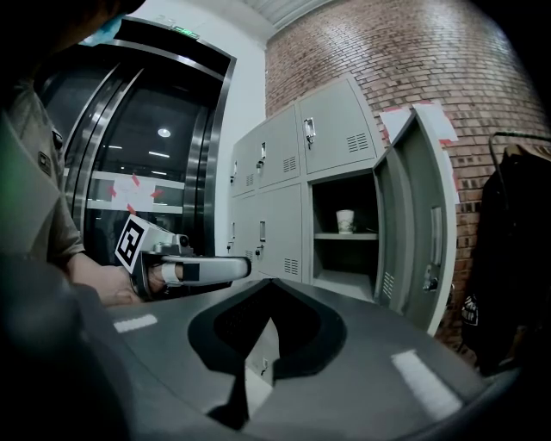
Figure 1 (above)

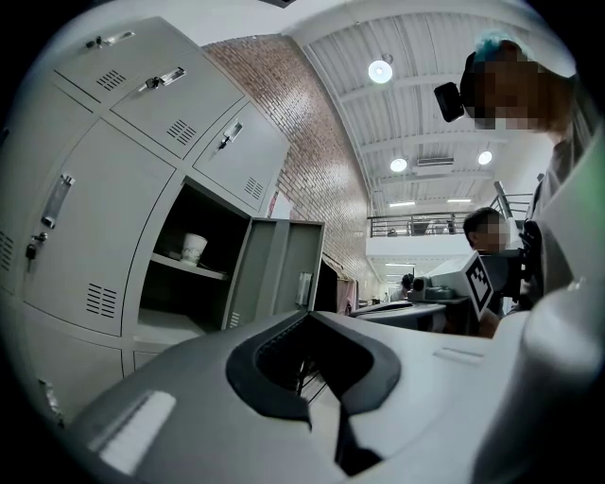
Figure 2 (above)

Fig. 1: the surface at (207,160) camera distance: 81 cm.
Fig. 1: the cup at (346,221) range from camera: 45 cm.
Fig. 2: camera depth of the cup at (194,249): 36 cm.
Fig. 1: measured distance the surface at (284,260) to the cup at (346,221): 31 cm.
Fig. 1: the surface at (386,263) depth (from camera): 30 cm.
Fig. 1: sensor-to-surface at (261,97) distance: 130 cm.
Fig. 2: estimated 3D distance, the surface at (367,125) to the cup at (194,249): 483 cm.
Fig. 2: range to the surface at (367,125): 319 cm.
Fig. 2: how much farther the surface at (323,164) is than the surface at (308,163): 36 cm.
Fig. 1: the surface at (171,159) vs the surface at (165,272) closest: The surface at (165,272).
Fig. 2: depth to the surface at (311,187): 171 cm.
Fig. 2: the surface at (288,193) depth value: 134 cm.
